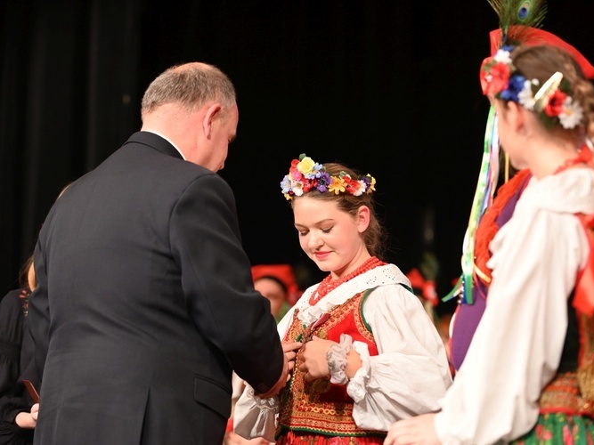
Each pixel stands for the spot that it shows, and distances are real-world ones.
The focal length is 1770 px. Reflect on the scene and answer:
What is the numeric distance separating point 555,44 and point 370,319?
164 centimetres

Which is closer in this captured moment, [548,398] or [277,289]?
[548,398]

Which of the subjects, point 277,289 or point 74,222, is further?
point 277,289

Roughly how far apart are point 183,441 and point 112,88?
5.81 meters

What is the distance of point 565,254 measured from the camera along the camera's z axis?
3.16 meters

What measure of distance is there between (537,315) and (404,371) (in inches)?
71.0

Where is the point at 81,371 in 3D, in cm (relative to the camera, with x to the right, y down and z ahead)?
(-51, 35, 421)

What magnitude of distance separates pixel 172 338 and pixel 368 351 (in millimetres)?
1035

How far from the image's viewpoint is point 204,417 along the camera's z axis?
169 inches

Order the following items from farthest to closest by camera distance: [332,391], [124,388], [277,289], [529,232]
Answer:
1. [277,289]
2. [332,391]
3. [124,388]
4. [529,232]

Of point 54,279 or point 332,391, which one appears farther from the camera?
point 332,391

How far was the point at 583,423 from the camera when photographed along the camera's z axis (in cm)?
327

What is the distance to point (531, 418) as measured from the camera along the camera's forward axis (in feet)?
10.5

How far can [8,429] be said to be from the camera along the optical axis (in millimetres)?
6431

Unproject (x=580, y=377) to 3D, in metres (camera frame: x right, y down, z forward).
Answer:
(0.52, 0.28, 3.24)

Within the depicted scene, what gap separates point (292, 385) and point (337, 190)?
0.74 metres

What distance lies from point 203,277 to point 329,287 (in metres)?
1.59

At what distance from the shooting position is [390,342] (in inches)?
200

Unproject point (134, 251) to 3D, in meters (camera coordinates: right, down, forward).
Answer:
(-0.39, 0.07, 4.26)

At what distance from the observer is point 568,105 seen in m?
3.30

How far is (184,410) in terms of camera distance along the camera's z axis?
4.20m

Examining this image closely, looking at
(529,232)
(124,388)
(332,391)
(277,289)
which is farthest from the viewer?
(277,289)

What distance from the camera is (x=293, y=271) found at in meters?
10.2
